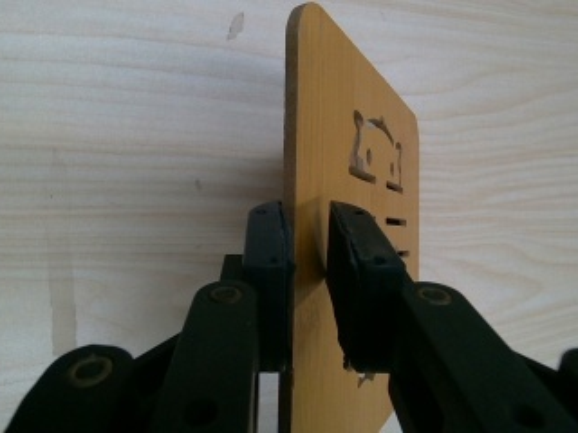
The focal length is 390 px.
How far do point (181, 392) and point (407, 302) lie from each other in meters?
0.04

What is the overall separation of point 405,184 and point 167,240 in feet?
0.39

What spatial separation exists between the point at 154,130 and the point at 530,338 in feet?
0.81

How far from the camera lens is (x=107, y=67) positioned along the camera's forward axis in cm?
17.1

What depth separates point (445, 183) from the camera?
22.7 cm

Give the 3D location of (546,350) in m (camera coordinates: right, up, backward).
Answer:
(0.159, -0.083, -0.248)

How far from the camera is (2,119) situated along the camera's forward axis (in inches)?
6.22

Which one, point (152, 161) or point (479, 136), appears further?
point (479, 136)

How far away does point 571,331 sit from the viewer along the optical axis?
255 mm

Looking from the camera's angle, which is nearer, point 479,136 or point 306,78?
point 306,78

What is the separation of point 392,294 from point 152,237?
0.13 meters

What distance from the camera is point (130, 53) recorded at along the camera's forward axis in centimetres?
17.5

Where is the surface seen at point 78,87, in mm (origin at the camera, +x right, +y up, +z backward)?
(-92, 57, -167)

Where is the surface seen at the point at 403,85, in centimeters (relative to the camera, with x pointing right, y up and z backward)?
(6.4, 7.3, -22.1)

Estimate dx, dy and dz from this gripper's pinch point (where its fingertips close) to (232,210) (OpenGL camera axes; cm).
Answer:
(-3.2, 1.1, -7.4)

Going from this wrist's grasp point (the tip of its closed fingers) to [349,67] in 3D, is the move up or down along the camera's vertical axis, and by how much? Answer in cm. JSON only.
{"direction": "up", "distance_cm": 5.7}

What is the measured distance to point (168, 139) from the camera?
0.587 ft

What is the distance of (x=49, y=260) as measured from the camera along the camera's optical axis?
16.2 cm

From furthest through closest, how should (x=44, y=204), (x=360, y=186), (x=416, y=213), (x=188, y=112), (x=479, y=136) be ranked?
(x=479, y=136) → (x=416, y=213) → (x=188, y=112) → (x=44, y=204) → (x=360, y=186)

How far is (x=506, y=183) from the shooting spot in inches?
9.51

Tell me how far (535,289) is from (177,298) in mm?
214

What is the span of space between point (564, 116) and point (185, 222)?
0.25 meters

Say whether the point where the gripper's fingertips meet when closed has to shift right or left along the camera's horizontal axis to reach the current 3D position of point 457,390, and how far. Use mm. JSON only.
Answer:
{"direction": "right", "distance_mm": 18}

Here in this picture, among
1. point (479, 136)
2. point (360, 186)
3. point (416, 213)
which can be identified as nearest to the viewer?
point (360, 186)

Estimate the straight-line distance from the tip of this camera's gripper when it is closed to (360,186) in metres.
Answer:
0.04

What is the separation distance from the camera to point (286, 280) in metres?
0.08

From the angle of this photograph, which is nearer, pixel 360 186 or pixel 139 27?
pixel 360 186
